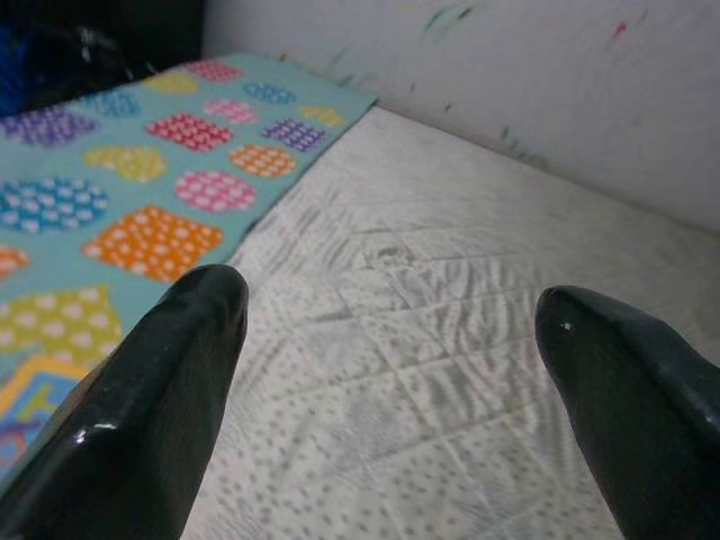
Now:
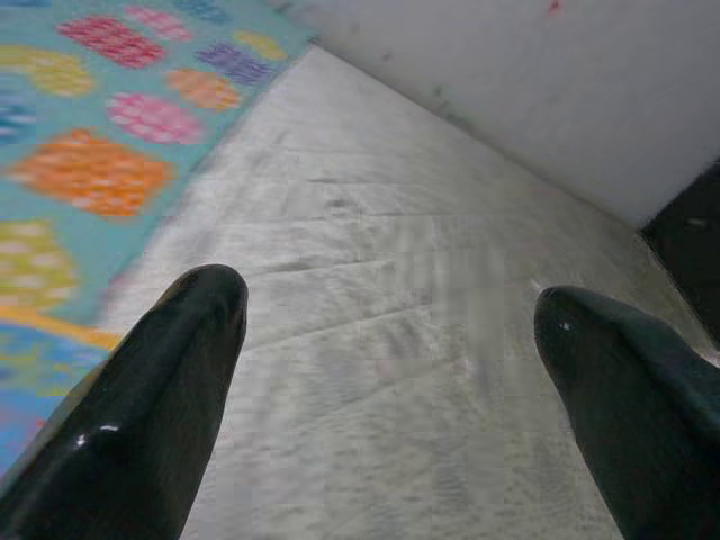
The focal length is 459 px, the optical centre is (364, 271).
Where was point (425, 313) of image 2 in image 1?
[480, 359]
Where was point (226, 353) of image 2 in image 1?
on the gripper
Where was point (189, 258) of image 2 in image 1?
hidden
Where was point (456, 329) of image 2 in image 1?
[518, 375]
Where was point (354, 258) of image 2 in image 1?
[402, 305]
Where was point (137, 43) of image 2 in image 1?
[210, 130]
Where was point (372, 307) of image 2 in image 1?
[418, 354]
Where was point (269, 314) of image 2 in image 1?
[304, 364]
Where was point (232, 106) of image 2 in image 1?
[287, 171]
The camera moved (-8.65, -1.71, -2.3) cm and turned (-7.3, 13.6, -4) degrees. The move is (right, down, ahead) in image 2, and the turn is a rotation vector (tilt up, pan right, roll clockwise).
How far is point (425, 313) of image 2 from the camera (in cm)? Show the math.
In image 1: (480, 359)
Lens distortion: small
Corrected for the turn = (480, 359) rotated by (7.3, -13.6, 4) degrees = (364, 301)
Shift in x = 364 − 425 = -61 px
Pixels from centre = 364 − 364 = 0 px
Depth = (focal length × move right − pixels from centre × move ahead) ÷ shift = (459 × (-8.65) − 0 × (-2.3)) ÷ (-61) = (-3970.35 − 0) ÷ (-61) = -3970.35 ÷ (-61) = 65.1 cm
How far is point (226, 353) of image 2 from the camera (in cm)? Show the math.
In image 1: it moves with the camera, so can't triangulate
Depth ≈ 8.8 cm
